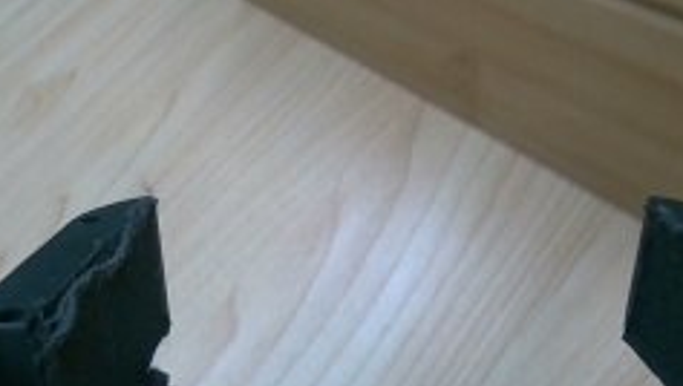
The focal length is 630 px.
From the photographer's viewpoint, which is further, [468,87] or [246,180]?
[246,180]

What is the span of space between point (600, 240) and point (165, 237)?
0.497 ft

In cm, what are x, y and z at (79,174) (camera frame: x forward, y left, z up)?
(26.7, 11.0, 0.7)

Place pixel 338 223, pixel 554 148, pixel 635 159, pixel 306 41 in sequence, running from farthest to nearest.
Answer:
pixel 306 41, pixel 338 223, pixel 554 148, pixel 635 159

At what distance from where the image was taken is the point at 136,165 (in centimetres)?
26.0

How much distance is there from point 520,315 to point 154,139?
167mm

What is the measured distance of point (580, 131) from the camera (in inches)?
7.06

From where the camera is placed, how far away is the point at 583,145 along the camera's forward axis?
0.183m

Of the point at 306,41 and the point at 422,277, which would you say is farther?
the point at 306,41

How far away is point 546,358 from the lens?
0.172m

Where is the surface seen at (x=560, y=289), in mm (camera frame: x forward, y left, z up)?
(182, -65, -29)

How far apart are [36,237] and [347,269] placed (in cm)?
13.3

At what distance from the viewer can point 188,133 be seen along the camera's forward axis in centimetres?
26.2

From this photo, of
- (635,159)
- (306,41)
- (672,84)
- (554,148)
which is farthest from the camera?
(306,41)

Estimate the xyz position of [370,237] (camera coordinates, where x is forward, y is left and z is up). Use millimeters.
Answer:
(210, -10, -15)

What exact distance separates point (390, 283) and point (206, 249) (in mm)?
71

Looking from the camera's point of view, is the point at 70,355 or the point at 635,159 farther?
the point at 635,159

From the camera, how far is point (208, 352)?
0.201 m

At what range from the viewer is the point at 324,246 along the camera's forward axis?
213 millimetres

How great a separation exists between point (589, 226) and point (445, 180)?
50 millimetres

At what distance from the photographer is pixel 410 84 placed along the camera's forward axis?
0.239 meters

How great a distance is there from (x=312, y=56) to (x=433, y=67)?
0.226 ft

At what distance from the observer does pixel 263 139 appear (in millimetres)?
249
